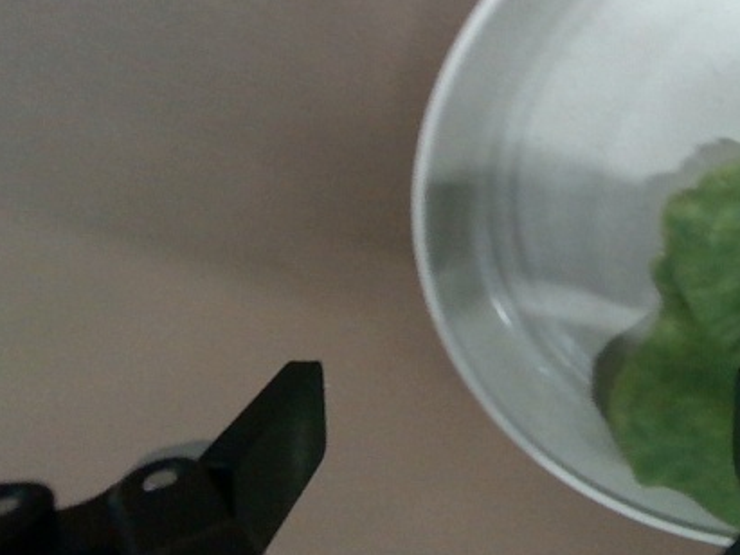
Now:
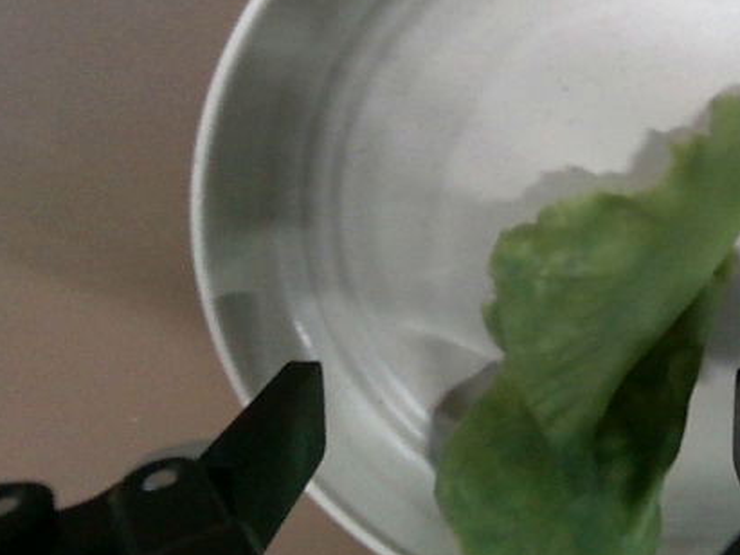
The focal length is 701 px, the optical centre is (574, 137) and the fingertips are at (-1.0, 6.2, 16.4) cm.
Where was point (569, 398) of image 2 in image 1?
out of view
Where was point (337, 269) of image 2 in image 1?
[515, 240]
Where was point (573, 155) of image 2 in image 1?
[723, 129]
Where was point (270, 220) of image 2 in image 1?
[465, 201]
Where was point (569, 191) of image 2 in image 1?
[723, 160]
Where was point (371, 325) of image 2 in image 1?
[542, 288]
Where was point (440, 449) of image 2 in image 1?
[605, 392]
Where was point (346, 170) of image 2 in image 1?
[524, 154]
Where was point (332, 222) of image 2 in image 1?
[511, 199]
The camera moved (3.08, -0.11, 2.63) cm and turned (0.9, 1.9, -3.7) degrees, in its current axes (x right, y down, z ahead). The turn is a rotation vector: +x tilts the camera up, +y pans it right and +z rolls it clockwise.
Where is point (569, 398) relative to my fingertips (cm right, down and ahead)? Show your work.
Same point in image 1: out of view, so can't triangulate
Depth: about 12.9 cm
Right of the camera = (x - centre x) * depth / focal length = (569 - 574) * 12.9 / 701 = -0.1 cm
Down from the camera = (y - centre y) * depth / focal length = (398 - 137) * 12.9 / 701 = 4.8 cm
From the fingertips = (right, down, depth) - fingertips = (-0.1, 4.8, 12.9) - (-1.0, 6.2, 16.4) = (0.9, -1.4, -3.5) cm
Between the fingers? maybe
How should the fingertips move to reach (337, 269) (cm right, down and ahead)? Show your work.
Same point in image 1: (515, 240)
Lens distortion: small
Corrected for the turn = (515, 240) rotated by (-0.9, -1.9, 3.7) degrees = (484, 247)
Disparity in x = 484 - 337 = 147 px
Pixels from centre = 484 - 574 = -90 px
Depth = (focal length * move right - pixels from centre * move ahead) / disparity = (701 * 3.08 - (-90) * 2.63) / 147 = (2159.08 - (-236.7)) / 147 = 2395.78 / 147 = 16.3 cm
Right of the camera = (x - centre x) * depth / focal length = (337 - 574) * 16.3 / 701 = -5.5 cm
Down from the camera = (y - centre y) * depth / focal length = (269 - 137) * 16.3 / 701 = 3.1 cm
From the fingertips = (right, down, depth) - fingertips = (-5.5, 3.1, 16.3) - (-1.0, 6.2, 16.4) = (-4.5, -3.1, -0.1) cm
Between the fingers? no
